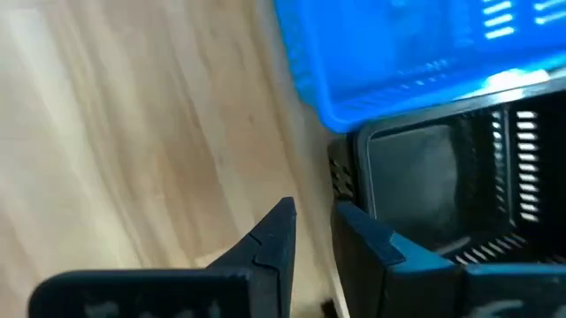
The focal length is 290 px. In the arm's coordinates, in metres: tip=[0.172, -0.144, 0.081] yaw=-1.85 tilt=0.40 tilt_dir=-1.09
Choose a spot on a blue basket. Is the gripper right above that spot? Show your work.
Blue basket: at (390, 56)
Where the gripper would land: (262, 174)
Gap right in the image ≈ 0.096 m
Gap up in the image ≈ 0.086 m
Image right, in the arm's axes = (cos(yaw), sin(yaw)) = (cos(-1.85), sin(-1.85)) = (-0.276, -0.961)
Image up, in the arm's axes = (-sin(yaw), cos(yaw)) = (0.961, -0.276)
Move = gap right · image right + gap up · image up = 0.096 · (-0.276, -0.961) + 0.086 · (0.961, -0.276) = (0.056, -0.116) m
New position = tip + move = (0.172, -0.144) + (0.056, -0.116) = (0.228, -0.260) m
Length of the move = √(0.056² + (-0.116)²) = 0.129 m
Lined up (within 0.02 m)? 0.129 ≥ 0.02, so no
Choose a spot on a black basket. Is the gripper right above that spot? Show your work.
Black basket: at (451, 169)
Where the gripper would land: (262, 174)
Gap right in the image ≈ 0.165 m
Gap up in the image ≈ -0.002 m
Image right, in the arm's axes = (cos(yaw), sin(yaw)) = (cos(-1.85), sin(-1.85)) = (-0.276, -0.961)
Image up, in the arm's axes = (-sin(yaw), cos(yaw)) = (0.961, -0.276)
Move = gap right · image right + gap up · image up = 0.165 · (-0.276, -0.961) + (-0.002) · (0.961, -0.276) = (-0.047, -0.158) m
New position = tip + move = (0.172, -0.144) + (-0.047, -0.158) = (0.125, -0.302) m
Length of the move = √((-0.047)² + (-0.158)²) = 0.165 m
Lined up (within 0.02 m)? 0.165 ≥ 0.02, so no
